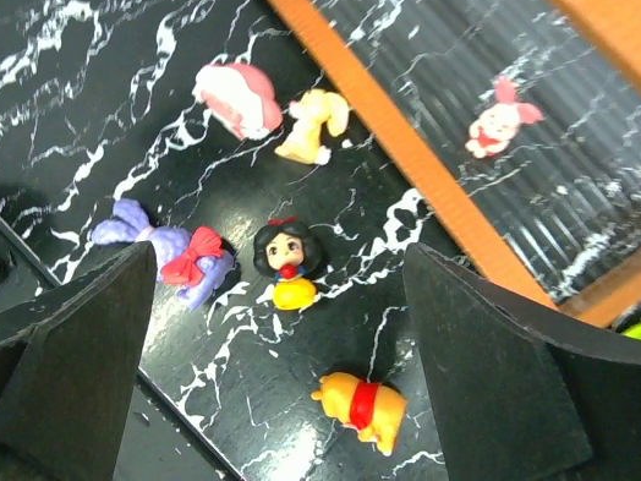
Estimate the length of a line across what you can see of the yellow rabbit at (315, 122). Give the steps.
True size ≈ 4.8 cm
Edges: (303, 162), (325, 91)
Size in the image = √((325 - 303)² + (162 - 91)²) = 74 px
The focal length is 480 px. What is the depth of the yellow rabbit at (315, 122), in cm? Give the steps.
Distance = focal length · true size / size in the image = 480 · 4.8 / 74 = 31.1 cm
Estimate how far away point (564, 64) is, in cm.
31.3
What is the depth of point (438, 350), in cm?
11.6
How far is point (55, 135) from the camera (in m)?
0.35
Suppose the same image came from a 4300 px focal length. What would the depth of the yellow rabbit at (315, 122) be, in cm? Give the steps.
Distance = focal length · true size / size in the image = 4300 · 4.8 / 74 = 278.9 cm
